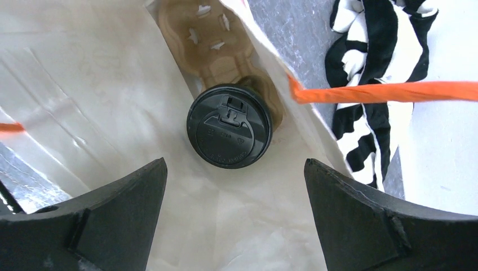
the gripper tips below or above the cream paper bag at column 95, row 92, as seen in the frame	below
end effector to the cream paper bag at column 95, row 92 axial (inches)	6.0
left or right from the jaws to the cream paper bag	left
